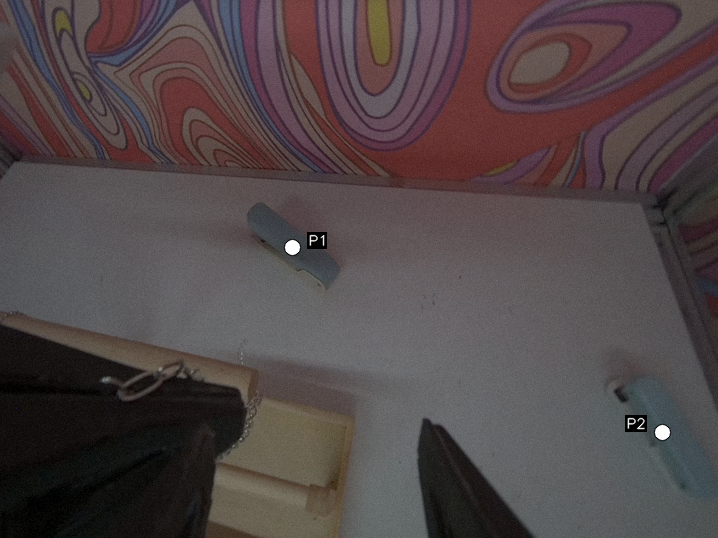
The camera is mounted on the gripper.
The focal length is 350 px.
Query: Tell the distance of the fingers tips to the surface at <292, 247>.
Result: 0.394 metres
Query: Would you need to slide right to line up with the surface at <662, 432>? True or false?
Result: true
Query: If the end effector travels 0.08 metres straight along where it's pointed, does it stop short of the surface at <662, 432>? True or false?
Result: true
